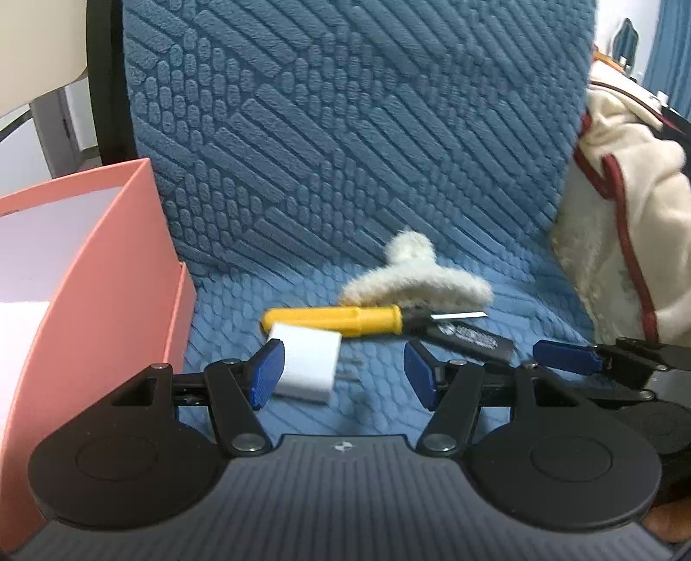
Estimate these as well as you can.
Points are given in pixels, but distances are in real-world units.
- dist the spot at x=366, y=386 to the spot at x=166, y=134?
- 20.0cm
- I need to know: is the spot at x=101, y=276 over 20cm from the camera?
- No
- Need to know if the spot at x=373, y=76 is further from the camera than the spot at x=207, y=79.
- Yes
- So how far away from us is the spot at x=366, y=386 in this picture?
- 19.6cm
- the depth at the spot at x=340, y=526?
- 4.0cm
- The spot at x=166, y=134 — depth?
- 16.4cm
